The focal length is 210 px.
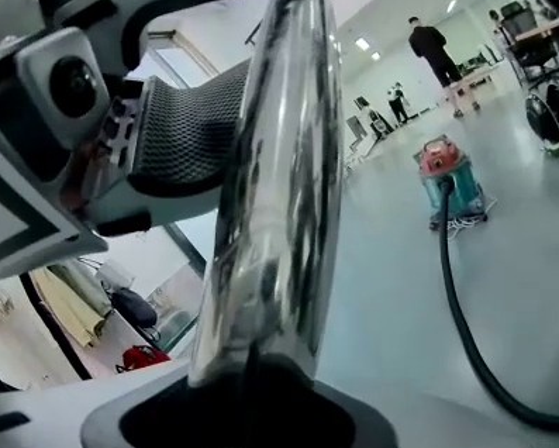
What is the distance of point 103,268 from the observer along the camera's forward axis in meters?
1.20

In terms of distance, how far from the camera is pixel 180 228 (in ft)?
7.52

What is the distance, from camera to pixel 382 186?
266.1cm

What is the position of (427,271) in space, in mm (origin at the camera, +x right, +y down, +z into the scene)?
(784, 220, 1020)

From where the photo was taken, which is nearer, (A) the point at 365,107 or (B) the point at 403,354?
(B) the point at 403,354

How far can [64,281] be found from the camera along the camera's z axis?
892mm

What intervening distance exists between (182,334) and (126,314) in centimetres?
93.9

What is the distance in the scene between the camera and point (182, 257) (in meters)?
2.19

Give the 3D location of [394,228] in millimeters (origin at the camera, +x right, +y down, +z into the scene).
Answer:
(894, 19, 1601)

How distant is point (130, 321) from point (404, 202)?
2.48 metres

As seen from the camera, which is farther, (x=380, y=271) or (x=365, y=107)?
(x=365, y=107)

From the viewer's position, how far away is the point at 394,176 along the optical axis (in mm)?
2700

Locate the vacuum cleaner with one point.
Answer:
(447, 178)

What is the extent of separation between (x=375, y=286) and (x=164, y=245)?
6.665ft

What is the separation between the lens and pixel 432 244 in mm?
1168

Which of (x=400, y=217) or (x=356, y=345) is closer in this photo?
(x=356, y=345)

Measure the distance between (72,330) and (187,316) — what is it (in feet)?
4.53

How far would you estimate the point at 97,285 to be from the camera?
1.03m
